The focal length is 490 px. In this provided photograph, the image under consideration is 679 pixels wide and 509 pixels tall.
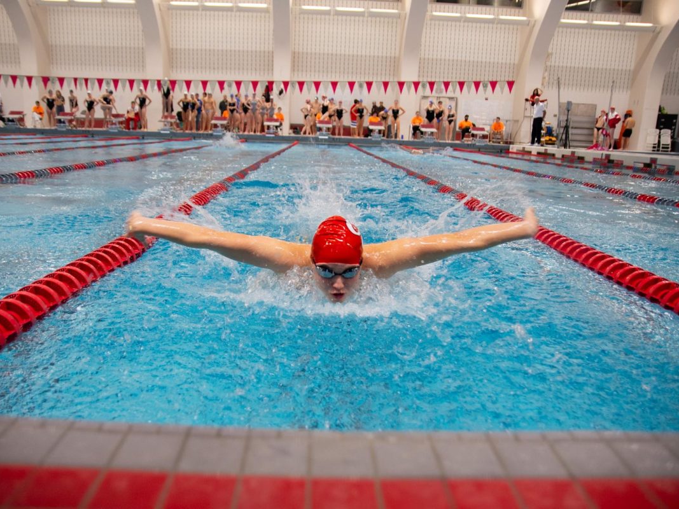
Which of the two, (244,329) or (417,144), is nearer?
(244,329)

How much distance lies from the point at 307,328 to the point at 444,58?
2040 cm

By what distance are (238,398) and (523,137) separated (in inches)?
791

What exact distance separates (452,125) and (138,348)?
768 inches

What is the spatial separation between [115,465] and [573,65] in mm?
23222

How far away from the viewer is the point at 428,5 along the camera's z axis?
18820 mm

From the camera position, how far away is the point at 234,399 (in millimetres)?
1727

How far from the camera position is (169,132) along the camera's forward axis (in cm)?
1735

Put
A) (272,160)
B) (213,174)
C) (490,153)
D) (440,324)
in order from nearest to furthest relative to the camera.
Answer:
(440,324), (213,174), (272,160), (490,153)

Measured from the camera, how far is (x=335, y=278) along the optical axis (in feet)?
7.29

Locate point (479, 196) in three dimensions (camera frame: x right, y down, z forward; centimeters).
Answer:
(180, -74, 629)

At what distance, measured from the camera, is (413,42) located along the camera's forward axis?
18.5 meters

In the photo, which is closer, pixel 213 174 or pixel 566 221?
pixel 566 221

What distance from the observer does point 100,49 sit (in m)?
19.9

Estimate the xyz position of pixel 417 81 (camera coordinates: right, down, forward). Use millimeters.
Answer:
(3020, -6732, 19031)

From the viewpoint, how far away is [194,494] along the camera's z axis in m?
0.88

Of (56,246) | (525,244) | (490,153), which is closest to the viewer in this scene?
(56,246)

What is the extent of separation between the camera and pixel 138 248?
3.40m

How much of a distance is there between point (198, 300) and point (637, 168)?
11.7m

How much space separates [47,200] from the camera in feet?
16.5

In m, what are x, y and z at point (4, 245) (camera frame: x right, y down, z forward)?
(-2.39, -0.07, 3.44)

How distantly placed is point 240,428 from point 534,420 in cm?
110

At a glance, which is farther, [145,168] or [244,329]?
[145,168]
